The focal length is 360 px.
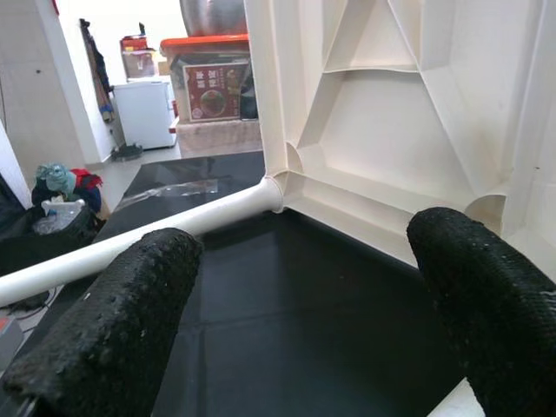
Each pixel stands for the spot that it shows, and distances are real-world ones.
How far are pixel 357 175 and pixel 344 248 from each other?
0.263 feet

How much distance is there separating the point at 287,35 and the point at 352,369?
1.108ft

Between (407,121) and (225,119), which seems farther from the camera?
(225,119)

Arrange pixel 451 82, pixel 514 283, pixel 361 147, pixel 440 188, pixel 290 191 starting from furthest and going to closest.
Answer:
pixel 290 191
pixel 361 147
pixel 440 188
pixel 451 82
pixel 514 283

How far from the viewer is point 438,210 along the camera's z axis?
0.095m

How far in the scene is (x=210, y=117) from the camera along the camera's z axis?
120.4 centimetres

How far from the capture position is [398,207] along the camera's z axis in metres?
0.315

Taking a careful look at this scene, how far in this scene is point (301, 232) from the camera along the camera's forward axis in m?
0.428

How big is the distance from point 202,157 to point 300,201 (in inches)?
15.40

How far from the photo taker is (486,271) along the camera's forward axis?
0.070 m

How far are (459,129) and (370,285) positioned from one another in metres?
0.155

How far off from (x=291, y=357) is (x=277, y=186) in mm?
246

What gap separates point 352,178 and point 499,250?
12.23 inches

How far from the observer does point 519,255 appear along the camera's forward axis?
70mm

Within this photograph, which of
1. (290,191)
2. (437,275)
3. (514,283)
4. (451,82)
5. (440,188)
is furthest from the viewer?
(290,191)

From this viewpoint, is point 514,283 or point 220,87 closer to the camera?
point 514,283

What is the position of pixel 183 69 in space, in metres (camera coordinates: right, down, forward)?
(-0.320, -0.450, 1.145)

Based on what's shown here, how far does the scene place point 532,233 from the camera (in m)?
0.240

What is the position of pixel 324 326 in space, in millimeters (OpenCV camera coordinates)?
(34, 95, 282)

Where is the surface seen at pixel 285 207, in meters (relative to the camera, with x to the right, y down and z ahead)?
(0.005, 0.000, 0.463)

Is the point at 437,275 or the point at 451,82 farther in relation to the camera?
the point at 451,82

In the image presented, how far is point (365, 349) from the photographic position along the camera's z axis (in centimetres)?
25.7

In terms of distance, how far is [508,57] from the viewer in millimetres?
215
